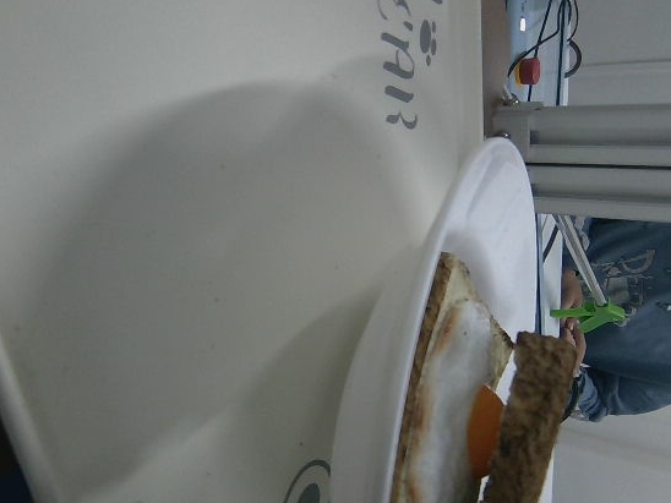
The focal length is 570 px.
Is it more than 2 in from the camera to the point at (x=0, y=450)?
yes
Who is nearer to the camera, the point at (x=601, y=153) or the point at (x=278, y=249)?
point at (x=278, y=249)
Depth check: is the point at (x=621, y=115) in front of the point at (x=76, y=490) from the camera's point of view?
no
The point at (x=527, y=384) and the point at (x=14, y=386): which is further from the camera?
point at (x=527, y=384)
